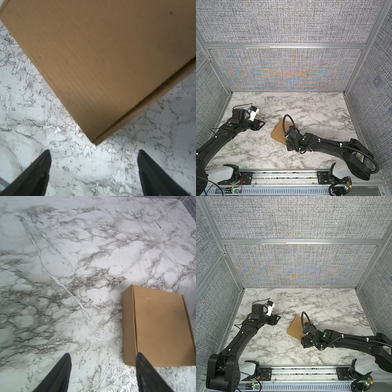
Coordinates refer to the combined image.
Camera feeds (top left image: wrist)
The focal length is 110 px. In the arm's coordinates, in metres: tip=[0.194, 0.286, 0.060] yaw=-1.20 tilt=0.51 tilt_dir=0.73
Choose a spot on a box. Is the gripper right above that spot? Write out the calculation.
Box: pixel (104, 59)
Where the gripper would land: (104, 137)
Gap right in the image ≈ 0.007 m
Gap up in the image ≈ 0.076 m
Image right, in the arm's axes = (cos(yaw), sin(yaw)) = (cos(-1.20), sin(-1.20)) = (0.362, -0.932)
Image up, in the arm's axes = (-sin(yaw), cos(yaw)) = (0.932, 0.362)
Move = gap right × image right + gap up × image up = 0.007 × (0.362, -0.932) + 0.076 × (0.932, 0.362) = (0.073, 0.021) m
Target = tip + move = (0.194, 0.286) + (0.073, 0.021) = (0.267, 0.307) m
Distance to move = √(0.073² + 0.021²) = 0.076 m
Lined up (within 0.02 m)? 0.076 ≥ 0.02, so no
